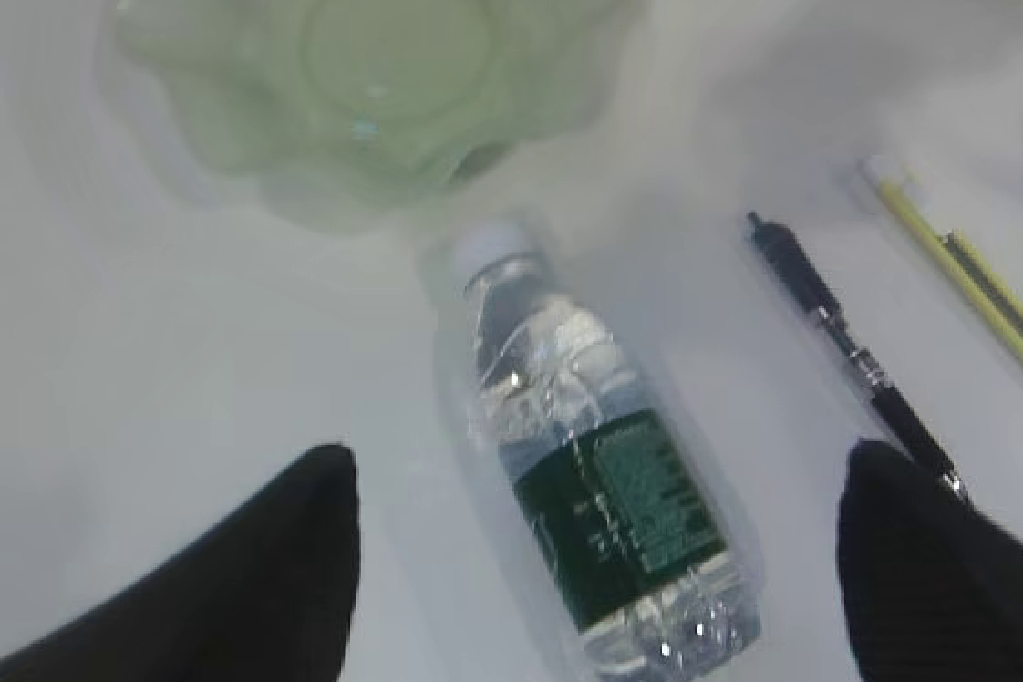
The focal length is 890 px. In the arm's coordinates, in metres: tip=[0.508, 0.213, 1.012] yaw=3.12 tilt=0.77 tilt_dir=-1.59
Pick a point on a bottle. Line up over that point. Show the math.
Bottle: pixel (642, 564)
Where the gripper would land: (588, 595)
Gap right in the image ~ 0.017 m
Gap up in the image ~ 0.009 m
Image right, in the arm's axes = (cos(yaw), sin(yaw)) = (cos(3.12), sin(3.12)) = (-1.000, 0.022)
Image up, in the arm's axes = (-sin(yaw), cos(yaw)) = (-0.022, -1.000)
Move = gap right * image right + gap up * image up = 0.017 * (-1.000, 0.022) + 0.009 * (-0.022, -1.000) = (-0.017, -0.009) m
New position = tip + move = (0.508, 0.213) + (-0.017, -0.009) = (0.491, 0.204) m
Distance to move = sqrt((-0.017)**2 + (-0.009)**2) = 0.019 m
Lined up before moving (within 0.02 m)? 0.019 < 0.02, so yes
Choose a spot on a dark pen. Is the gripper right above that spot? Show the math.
Dark pen: pixel (775, 241)
Where the gripper would land: (588, 595)
Gap right in the image ~ 0.079 m
Gap up in the image ~ 0.147 m
Image right, in the arm's axes = (cos(yaw), sin(yaw)) = (cos(3.12), sin(3.12)) = (-1.000, 0.022)
Image up, in the arm's axes = (-sin(yaw), cos(yaw)) = (-0.022, -1.000)
Move = gap right * image right + gap up * image up = 0.079 * (-1.000, 0.022) + 0.147 * (-0.022, -1.000) = (-0.082, -0.145) m
New position = tip + move = (0.508, 0.213) + (-0.082, -0.145) = (0.426, 0.068) m
Distance to move = sqrt((-0.082)**2 + (-0.145)**2) = 0.167 m
Lined up (within 0.02 m)? 0.167 >= 0.02, so no
